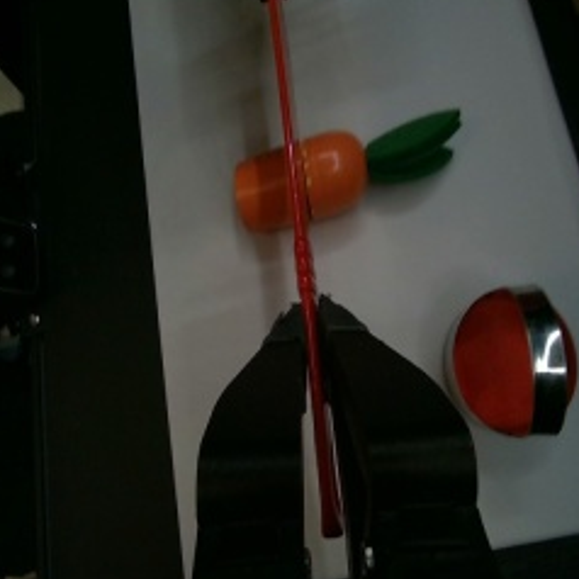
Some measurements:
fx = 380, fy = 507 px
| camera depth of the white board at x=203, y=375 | 24.9 centimetres |
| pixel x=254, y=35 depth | 28.4 centimetres |
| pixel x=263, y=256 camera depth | 25.2 centimetres |
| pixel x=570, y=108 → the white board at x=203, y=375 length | 26.1 centimetres |
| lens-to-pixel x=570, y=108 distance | 22.8 centimetres |
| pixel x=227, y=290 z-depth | 25.4 centimetres |
